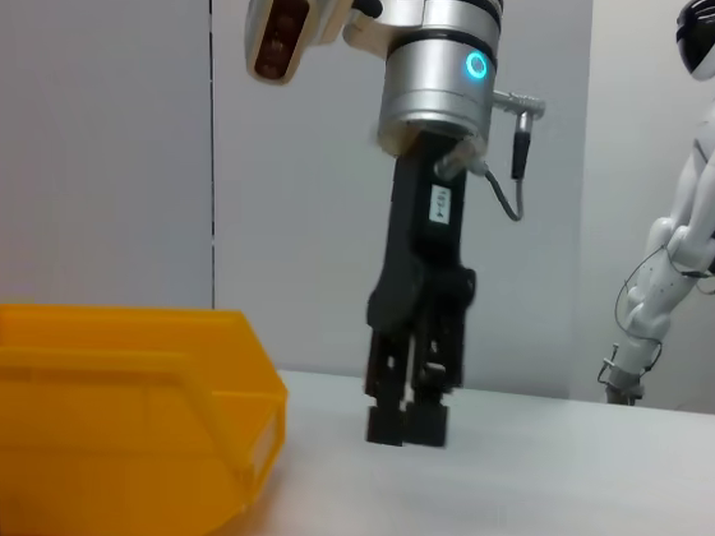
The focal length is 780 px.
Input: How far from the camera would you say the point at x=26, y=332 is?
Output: 56.9cm
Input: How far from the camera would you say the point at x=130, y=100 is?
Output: 73.1cm
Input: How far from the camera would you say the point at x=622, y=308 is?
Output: 197.5cm
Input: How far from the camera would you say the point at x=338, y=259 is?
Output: 85.4cm
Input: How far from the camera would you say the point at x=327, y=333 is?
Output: 86.9cm
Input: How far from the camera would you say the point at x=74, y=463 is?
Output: 44.9cm
